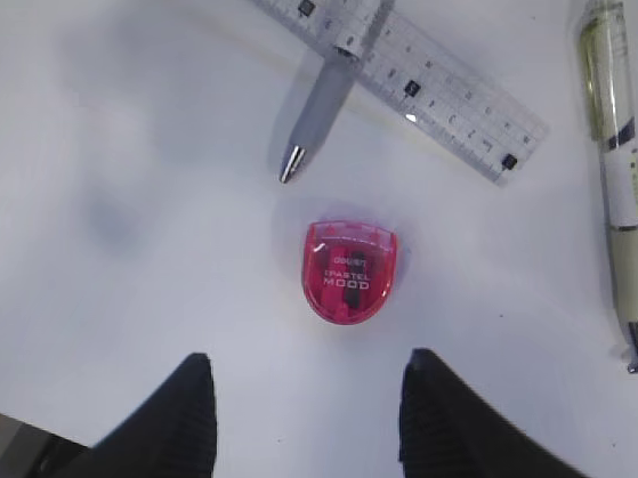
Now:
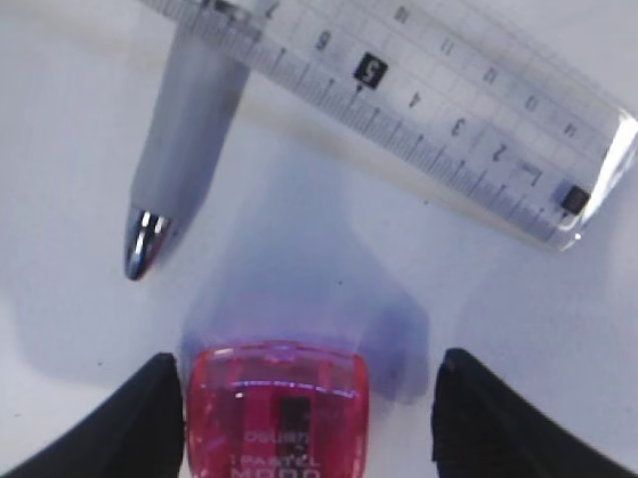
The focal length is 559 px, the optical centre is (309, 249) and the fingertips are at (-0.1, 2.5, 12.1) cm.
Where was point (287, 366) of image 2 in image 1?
[356, 231]
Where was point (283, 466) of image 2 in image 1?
[350, 278]
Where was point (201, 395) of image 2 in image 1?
[311, 242]
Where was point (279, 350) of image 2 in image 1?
[352, 223]
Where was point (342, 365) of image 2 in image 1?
[385, 234]
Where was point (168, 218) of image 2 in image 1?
[305, 151]
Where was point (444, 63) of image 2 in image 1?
[447, 88]
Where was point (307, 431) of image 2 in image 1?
[364, 262]
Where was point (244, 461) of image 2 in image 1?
[331, 274]
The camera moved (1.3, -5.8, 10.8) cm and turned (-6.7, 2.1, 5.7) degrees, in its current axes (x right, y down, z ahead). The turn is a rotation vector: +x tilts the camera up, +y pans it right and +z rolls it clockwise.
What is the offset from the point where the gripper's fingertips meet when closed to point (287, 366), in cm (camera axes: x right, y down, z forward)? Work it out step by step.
Match in image 1: (356, 231)
Lens distortion: small
With the camera's turn undone = (356, 231) rotated by (6.7, -2.1, -5.7) degrees = (331, 162)
Shift in y = 162 - 366 = -204 px
Pixels from centre = 162 - 249 = -87 px
Depth = (focal length * move down - pixels from centre * move ahead) / shift = (559 * (-5.8) - (-87) * 10.8) / (-204) = (-3242.2 - (-939.6)) / (-204) = -2302.6 / (-204) = 11.3 cm
Right of the camera = (x - centre x) * depth / focal length = (287 - 309) * 11.3 / 559 = -0.4 cm
Down from the camera = (y - centre y) * depth / focal length = (366 - 249) * 11.3 / 559 = 2.4 cm
From the fingertips = (right, down, depth) - fingertips = (-0.4, 2.4, 11.3) - (-0.1, 2.5, 12.1) = (-0.3, -0.1, -0.8) cm
If I closed now, would that point be between the fingertips? yes
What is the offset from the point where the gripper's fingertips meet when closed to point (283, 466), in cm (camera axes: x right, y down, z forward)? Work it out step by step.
Match in image 1: (350, 278)
Lens distortion: small
With the camera's turn undone = (350, 278) rotated by (6.7, -2.1, -5.7) degrees = (329, 209)
Shift in y = 209 - 466 = -257 px
Pixels from centre = 209 - 249 = -40 px
Depth = (focal length * move down - pixels from centre * move ahead) / shift = (559 * (-5.8) - (-40) * 10.8) / (-257) = (-3242.2 - (-432)) / (-257) = -2810.2 / (-257) = 10.9 cm
Right of the camera = (x - centre x) * depth / focal length = (283 - 309) * 10.9 / 559 = -0.5 cm
Down from the camera = (y - centre y) * depth / focal length = (466 - 249) * 10.9 / 559 = 4.2 cm
From the fingertips = (right, down, depth) - fingertips = (-0.5, 4.2, 10.9) - (-0.1, 2.5, 12.1) = (-0.4, 1.7, -1.2) cm
If I closed now, would that point be between the fingertips? maybe
